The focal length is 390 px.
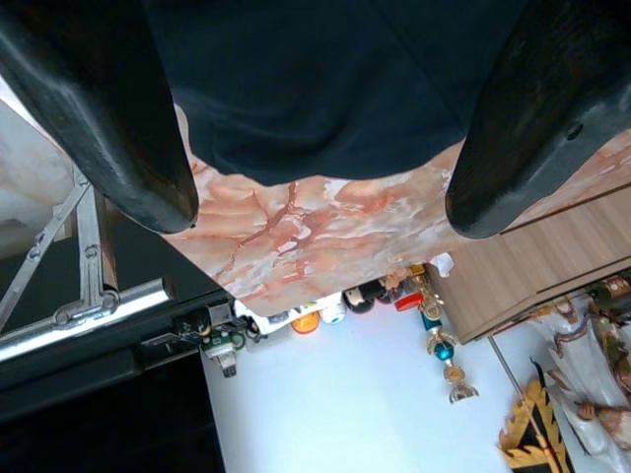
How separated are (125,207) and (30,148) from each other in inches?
51.83

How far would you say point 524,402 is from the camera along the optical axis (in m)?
1.20

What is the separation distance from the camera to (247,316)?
4.201 feet

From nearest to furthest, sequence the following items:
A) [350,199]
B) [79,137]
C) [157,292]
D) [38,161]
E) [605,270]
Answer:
[79,137] → [157,292] → [350,199] → [605,270] → [38,161]

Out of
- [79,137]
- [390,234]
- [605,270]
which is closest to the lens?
[79,137]

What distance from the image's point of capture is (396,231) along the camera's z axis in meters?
0.57

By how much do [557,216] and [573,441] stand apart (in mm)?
777

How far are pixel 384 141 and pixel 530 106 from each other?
162 millimetres

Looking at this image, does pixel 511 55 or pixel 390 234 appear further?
pixel 390 234

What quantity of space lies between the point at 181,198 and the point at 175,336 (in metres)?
1.19

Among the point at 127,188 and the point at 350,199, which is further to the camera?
the point at 350,199

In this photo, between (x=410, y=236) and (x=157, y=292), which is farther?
(x=410, y=236)

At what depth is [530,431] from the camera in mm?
1180

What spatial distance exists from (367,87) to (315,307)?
1.10 metres

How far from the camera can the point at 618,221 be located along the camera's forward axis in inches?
34.63

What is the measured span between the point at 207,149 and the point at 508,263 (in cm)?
84.5

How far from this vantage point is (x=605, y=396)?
3.474ft

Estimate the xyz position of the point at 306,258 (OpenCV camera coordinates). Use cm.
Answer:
(-1.2, 2.2, 55.4)

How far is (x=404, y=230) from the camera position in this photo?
22.81 inches

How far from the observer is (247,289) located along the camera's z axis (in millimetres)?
598

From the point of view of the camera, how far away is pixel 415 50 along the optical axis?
0.20 m

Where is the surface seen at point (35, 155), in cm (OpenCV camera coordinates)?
(-81.3, -25.7, 113.6)

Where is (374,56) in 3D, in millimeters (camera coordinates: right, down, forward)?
(29, -90, 187)
